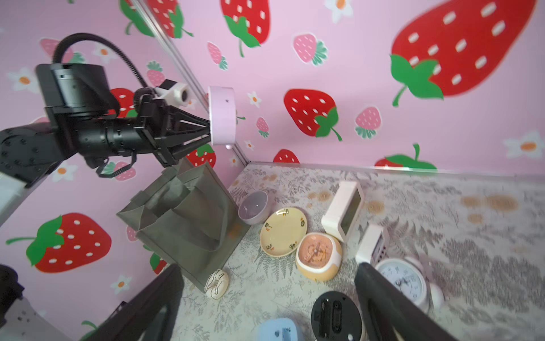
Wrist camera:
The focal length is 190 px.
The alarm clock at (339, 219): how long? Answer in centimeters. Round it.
It's 14 cm long.
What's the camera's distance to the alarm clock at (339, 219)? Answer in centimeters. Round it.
Depth: 43 cm.
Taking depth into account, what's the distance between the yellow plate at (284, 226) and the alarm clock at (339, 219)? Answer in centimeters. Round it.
It's about 20 cm.
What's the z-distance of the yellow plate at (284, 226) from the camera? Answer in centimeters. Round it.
58 cm or so.
